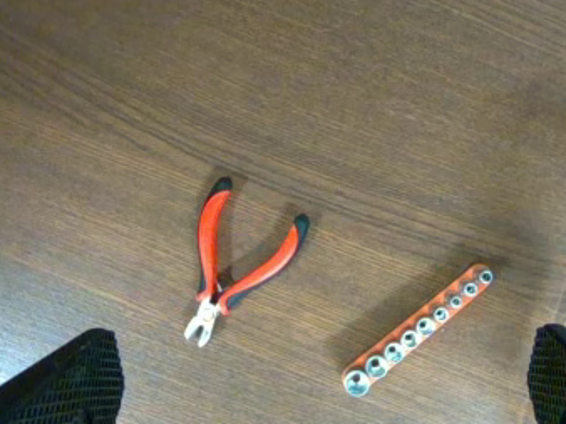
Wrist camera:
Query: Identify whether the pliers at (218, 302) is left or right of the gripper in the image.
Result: Left.
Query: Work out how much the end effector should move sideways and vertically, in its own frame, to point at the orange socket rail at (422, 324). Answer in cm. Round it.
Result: 6 centimetres right / 18 centimetres down.
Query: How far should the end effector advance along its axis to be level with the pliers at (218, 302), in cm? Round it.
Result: 21 centimetres.
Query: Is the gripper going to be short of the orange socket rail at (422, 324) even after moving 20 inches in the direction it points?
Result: No.
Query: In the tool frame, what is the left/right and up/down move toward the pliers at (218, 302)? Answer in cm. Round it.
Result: 7 centimetres left / 17 centimetres down.
